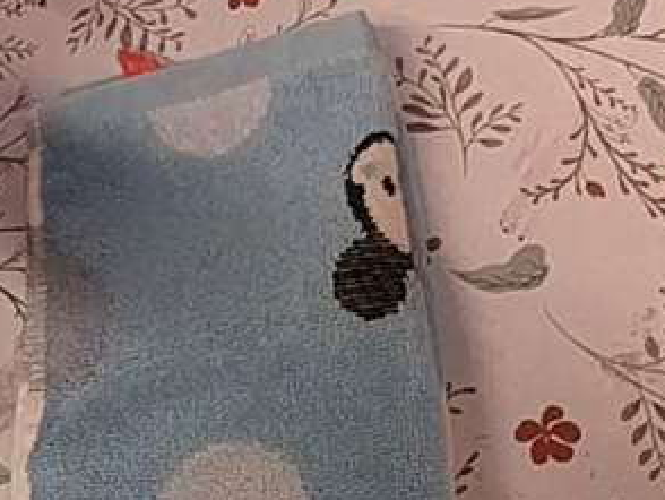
- the camera and point column 406, row 157 more than 44 centimeters apart?
A. No
B. Yes
- A
- Depth-wise, which is further back, point column 118, row 91 or point column 519, row 476?
A. point column 519, row 476
B. point column 118, row 91
- B
- Which one is closer up, point column 21, row 166 or point column 240, row 388?
A. point column 240, row 388
B. point column 21, row 166
- A
- Estimate how far from the lens point column 383, row 179 is.
A. 5.8 centimeters
B. 21.7 centimeters
C. 11.2 centimeters
- B
- Between point column 21, row 166 and point column 571, row 451, how far is it?
A. 10.4 centimeters
B. 5.0 centimeters
C. 21.8 centimeters
- C
- how far away is point column 519, row 476 from point column 240, row 388
A. 4.5 centimeters
B. 2.5 centimeters
C. 7.9 centimeters
D. 14.1 centimeters
- C
- Range to point column 571, row 451?
A. 30.7 centimeters
B. 47.7 centimeters
C. 19.7 centimeters
D. 12.7 centimeters
- C
